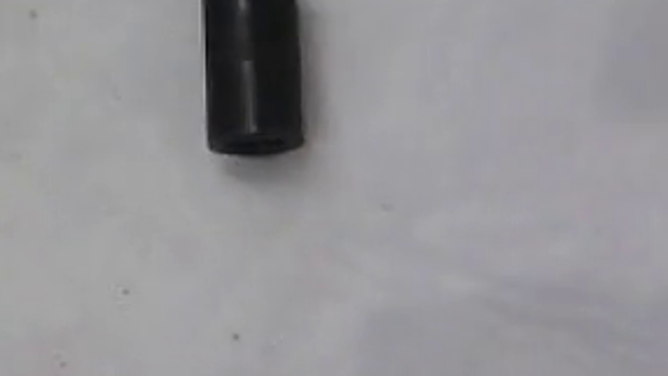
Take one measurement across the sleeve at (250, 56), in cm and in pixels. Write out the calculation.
Actual size ~ 1.8 cm
Opposite edges: (203, 58), (299, 54)
Apparent size = sqrt((299 - 203)**2 + (58 - 54)**2) = 96 px
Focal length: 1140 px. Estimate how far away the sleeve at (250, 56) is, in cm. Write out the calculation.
Depth = focal length * actual size / apparent size = 1140 * 1.8 / 96 = 21.4 cm
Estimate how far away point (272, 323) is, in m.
0.214
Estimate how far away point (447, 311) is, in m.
0.213
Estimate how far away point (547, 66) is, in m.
0.220
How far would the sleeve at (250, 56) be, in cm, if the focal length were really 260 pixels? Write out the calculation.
Depth = focal length * actual size / apparent size = 260 * 1.8 / 96 = 4.9 cm
